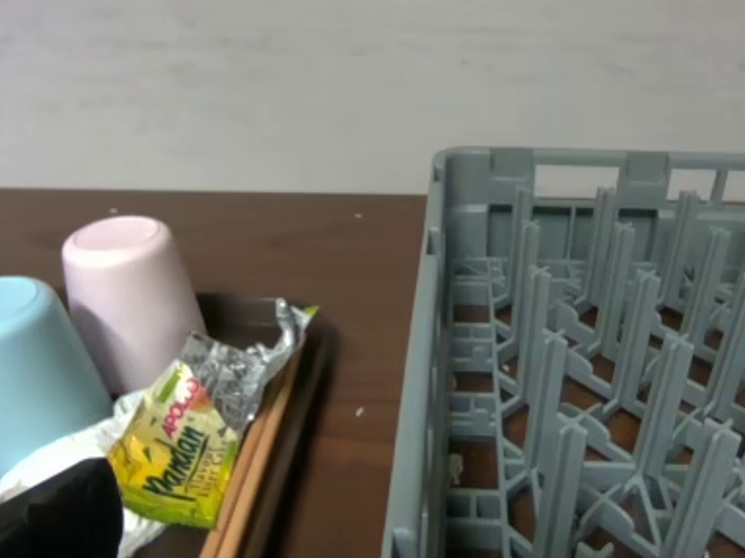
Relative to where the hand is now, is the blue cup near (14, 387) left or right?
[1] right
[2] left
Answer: 2
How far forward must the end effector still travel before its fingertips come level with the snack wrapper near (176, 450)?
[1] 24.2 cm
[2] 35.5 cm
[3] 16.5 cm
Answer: 3
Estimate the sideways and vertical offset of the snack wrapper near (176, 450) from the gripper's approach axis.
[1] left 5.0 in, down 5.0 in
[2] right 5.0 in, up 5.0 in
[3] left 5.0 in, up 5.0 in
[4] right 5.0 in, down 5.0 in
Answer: 1
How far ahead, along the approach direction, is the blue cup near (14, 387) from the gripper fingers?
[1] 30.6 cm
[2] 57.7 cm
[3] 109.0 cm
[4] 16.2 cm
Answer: 4
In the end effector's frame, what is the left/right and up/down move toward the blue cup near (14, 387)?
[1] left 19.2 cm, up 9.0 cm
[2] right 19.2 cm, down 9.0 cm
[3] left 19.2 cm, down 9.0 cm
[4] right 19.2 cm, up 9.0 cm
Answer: 3
